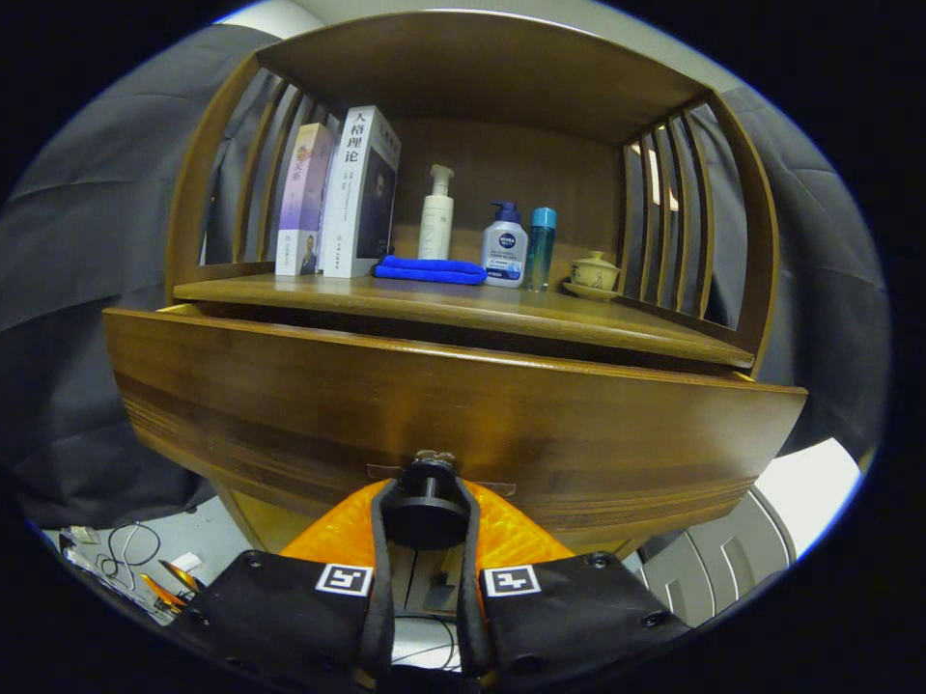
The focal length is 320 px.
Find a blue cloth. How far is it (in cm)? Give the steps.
Pixel: (423, 270)
Opposite edges: (377, 266), (485, 274)
Size in pixels = sqrt((485 - 377)^2 + (274 - 266)^2) = 108 px
True size: about 13.0 cm
Distance from the camera = focal length * true size / size in pixels = 320 * 13.0 / 108 = 38.5 cm
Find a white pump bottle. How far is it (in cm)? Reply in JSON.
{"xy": [436, 208], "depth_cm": 39.1}
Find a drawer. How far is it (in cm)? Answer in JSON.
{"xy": [630, 449], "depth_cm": 13.1}
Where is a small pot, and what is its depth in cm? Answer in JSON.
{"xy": [595, 272], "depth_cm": 39.4}
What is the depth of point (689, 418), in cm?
12.2
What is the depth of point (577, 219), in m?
0.458
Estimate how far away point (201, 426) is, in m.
0.158
